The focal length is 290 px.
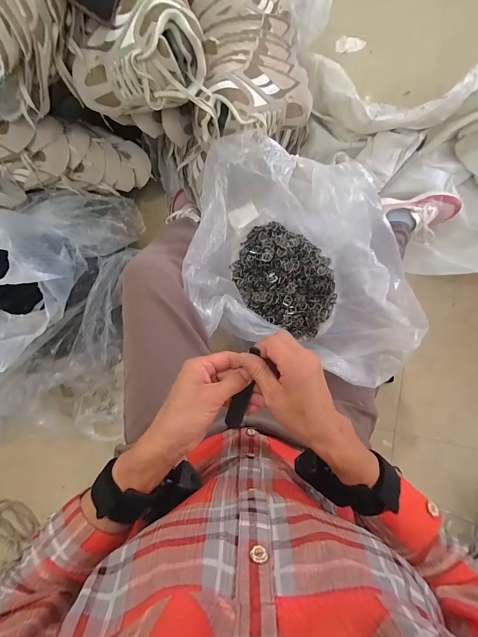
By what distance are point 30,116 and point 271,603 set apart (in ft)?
2.68

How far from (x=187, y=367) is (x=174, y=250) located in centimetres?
31.3

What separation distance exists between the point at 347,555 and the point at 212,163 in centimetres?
59.1

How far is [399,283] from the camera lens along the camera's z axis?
0.54 meters

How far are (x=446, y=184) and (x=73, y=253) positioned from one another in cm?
100.5

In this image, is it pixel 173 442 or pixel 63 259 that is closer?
pixel 173 442

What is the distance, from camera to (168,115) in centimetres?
61.9

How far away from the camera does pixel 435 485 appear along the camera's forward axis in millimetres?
783

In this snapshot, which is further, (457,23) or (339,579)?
(457,23)

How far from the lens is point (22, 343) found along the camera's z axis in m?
0.58

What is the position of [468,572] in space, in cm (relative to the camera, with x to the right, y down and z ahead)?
(20.5, 22.6, 26.3)

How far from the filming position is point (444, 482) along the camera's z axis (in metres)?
0.79

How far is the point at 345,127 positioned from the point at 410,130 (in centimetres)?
18.3

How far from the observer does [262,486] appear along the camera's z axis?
322 mm

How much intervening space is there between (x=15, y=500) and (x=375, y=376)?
95.8 centimetres

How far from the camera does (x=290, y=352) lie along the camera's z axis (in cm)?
27.4

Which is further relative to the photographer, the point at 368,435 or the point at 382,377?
the point at 368,435

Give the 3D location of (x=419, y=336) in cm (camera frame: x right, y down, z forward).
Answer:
(27.1, 2.8, 44.4)

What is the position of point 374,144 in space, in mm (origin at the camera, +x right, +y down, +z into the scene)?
(365, -468, 795)

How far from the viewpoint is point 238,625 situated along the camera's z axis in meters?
0.17

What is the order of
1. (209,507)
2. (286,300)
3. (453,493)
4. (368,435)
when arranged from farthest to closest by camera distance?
(453,493) → (286,300) → (368,435) → (209,507)

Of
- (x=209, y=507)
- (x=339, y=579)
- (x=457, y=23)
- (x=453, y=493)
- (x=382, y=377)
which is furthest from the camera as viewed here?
(x=457, y=23)

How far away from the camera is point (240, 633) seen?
0.552 feet
